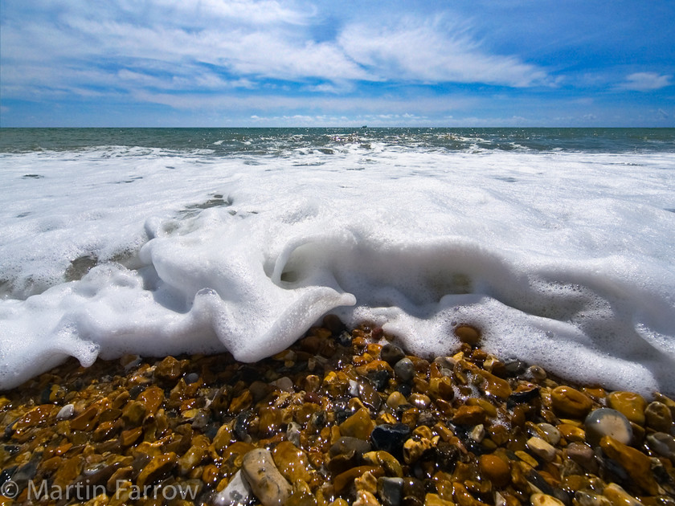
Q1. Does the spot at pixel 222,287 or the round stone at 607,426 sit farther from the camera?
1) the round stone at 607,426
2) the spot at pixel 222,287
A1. 2

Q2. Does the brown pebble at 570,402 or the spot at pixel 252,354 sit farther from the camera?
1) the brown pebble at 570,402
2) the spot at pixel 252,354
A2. 2

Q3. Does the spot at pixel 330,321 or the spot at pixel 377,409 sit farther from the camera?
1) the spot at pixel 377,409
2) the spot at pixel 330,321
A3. 2

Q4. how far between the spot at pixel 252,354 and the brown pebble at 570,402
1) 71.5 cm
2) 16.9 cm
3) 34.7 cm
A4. 3

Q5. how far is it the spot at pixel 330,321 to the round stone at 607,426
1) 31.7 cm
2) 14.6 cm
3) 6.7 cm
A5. 1

